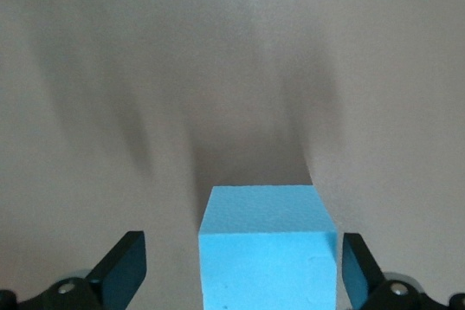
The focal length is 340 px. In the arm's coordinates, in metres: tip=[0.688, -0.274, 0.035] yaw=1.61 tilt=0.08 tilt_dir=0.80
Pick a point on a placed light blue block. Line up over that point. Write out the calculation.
Placed light blue block: pixel (268, 236)
Going straight down, the gripper lands at: (244, 254)
Error right in the image ≈ 0.011 m
Error up in the image ≈ 0.019 m
Image right, in the arm's axes = (cos(yaw), sin(yaw)) = (cos(1.61), sin(1.61)) = (-0.039, 0.999)
Image up, in the arm's axes = (-sin(yaw), cos(yaw)) = (-0.999, -0.039)
Move = error right × image right + error up × image up = 0.011 × (-0.039, 0.999) + 0.019 × (-0.999, -0.039) = (-0.019, 0.010) m
Goal = tip + move = (0.688, -0.274) + (-0.019, 0.010) = (0.669, -0.264) m
Length of the move = √((-0.019)² + 0.010²) = 0.021 m
Lined up already (within 0.02 m)? 0.021 ≥ 0.02, so no
